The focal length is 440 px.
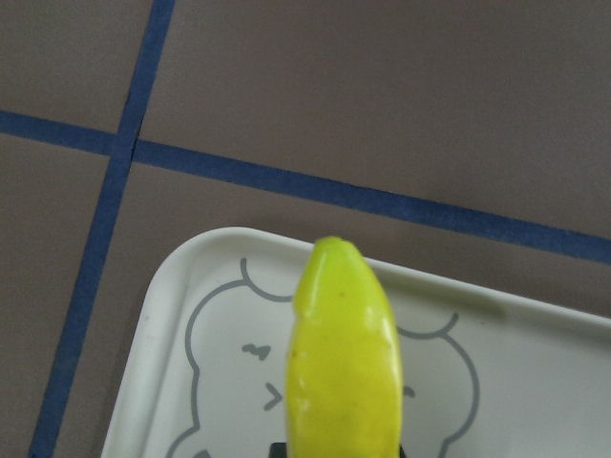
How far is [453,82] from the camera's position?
179 mm

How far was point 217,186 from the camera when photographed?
0.597 ft

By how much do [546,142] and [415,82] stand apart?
0.185ft

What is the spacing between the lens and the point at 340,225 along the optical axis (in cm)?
17.6

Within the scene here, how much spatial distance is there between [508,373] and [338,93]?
0.415 feet

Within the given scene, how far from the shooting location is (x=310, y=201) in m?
0.18

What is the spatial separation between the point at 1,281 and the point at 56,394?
0.172ft

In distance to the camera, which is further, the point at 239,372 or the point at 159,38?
the point at 159,38

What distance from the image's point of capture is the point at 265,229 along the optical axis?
178mm

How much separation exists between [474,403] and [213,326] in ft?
0.33

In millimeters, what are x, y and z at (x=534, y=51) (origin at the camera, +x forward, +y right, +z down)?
(178, 92, -73)

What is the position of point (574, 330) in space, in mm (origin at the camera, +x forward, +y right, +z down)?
(162, 98, 36)

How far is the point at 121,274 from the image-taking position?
0.18 metres

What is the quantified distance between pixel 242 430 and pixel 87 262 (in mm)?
92

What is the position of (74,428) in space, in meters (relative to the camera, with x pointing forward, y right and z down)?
(0.175, -0.091, 0.078)

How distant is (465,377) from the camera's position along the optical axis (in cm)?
16.5

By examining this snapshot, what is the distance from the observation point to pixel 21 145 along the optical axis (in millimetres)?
191

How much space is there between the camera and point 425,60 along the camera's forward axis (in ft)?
0.59

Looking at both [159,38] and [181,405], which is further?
[159,38]

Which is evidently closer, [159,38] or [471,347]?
[471,347]

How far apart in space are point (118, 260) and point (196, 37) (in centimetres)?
10.0
